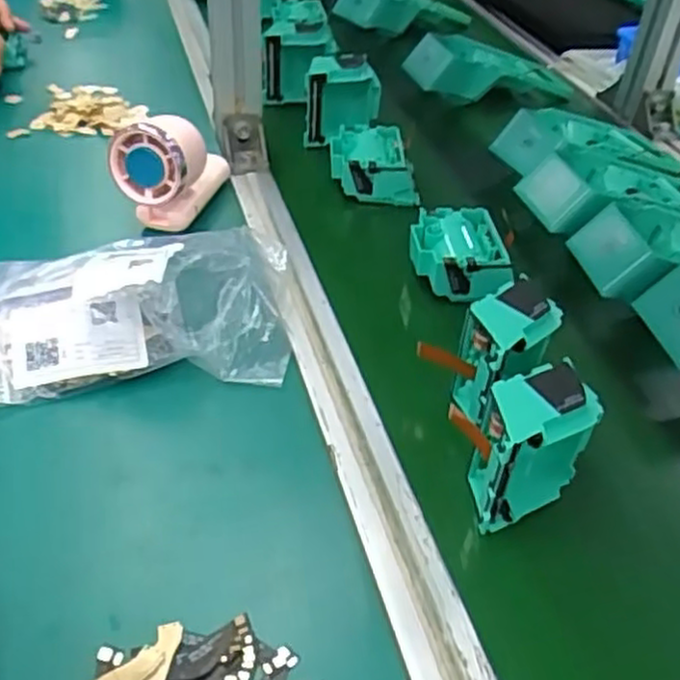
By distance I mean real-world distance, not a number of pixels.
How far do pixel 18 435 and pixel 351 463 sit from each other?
7.65 inches

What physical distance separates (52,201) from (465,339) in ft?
1.402

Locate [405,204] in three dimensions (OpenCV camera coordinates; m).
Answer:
(0.058, -0.120, 0.661)

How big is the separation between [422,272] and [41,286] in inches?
10.55

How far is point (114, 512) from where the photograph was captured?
386 millimetres

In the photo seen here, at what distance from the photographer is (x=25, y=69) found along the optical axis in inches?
33.30

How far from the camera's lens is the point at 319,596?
13.75 inches

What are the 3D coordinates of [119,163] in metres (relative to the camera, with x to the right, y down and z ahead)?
(-0.164, -0.131, 0.557)

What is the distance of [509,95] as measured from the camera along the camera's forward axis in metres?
0.873

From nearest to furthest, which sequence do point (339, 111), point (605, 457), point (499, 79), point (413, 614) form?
point (413, 614) → point (605, 457) → point (339, 111) → point (499, 79)

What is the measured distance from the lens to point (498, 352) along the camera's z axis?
411 mm

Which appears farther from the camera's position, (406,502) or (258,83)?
(258,83)

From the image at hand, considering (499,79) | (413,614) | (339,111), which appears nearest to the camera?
(413,614)

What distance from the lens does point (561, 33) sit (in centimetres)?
118.8

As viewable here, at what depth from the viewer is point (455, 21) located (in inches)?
41.51

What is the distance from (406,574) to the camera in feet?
1.193

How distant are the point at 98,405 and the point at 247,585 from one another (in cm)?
16.3

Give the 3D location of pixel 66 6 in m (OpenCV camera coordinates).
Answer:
(-0.356, -0.434, 0.992)

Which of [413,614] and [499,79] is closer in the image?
[413,614]

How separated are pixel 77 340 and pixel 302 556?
20.5 cm

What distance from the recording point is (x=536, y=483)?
416 mm

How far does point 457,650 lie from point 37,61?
819mm

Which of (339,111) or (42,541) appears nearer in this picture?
(42,541)
